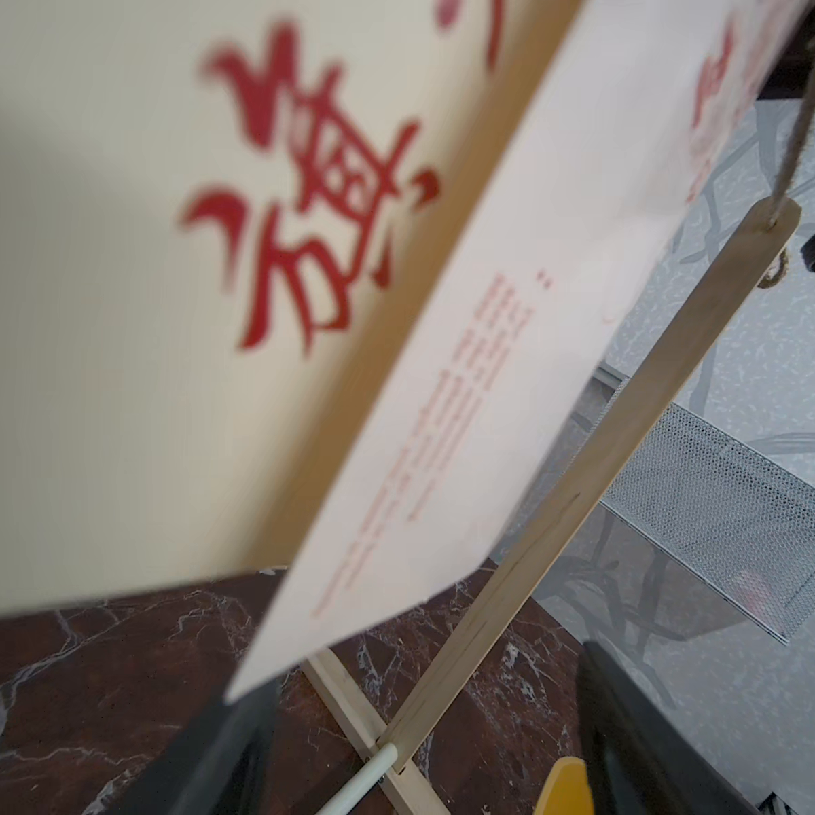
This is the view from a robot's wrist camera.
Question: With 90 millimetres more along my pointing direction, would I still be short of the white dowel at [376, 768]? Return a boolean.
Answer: true

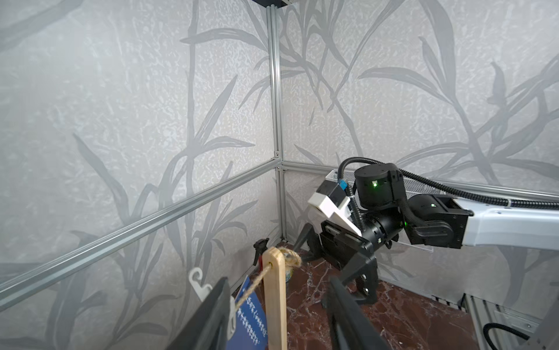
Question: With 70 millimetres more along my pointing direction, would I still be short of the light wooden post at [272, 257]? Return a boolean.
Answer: true

